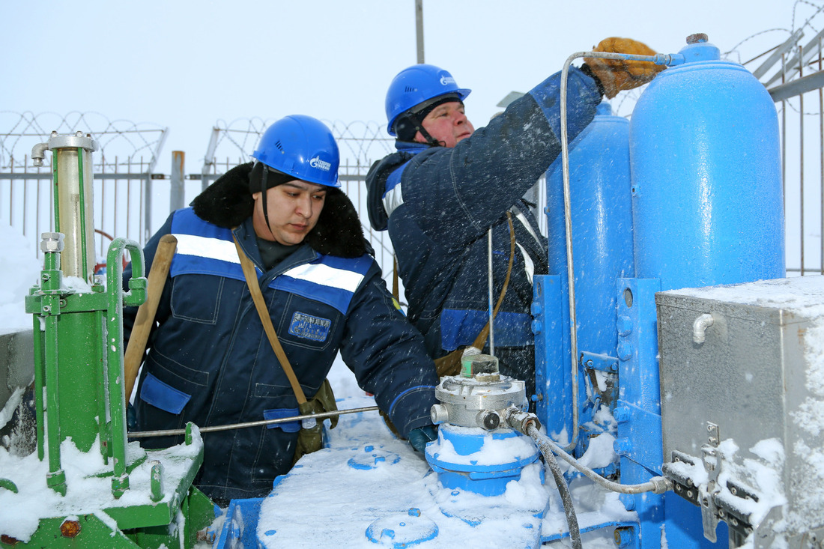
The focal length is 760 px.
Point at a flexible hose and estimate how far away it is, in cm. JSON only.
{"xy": [594, 475], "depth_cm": 153.0}
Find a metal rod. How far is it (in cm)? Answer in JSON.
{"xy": [247, 424], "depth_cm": 235.8}
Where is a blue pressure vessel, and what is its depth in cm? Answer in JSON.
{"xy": [587, 260], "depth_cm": 207.7}
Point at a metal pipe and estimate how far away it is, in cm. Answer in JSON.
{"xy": [567, 213], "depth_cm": 184.9}
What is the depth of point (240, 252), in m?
2.59
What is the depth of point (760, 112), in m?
1.70
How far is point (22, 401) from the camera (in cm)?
176.8
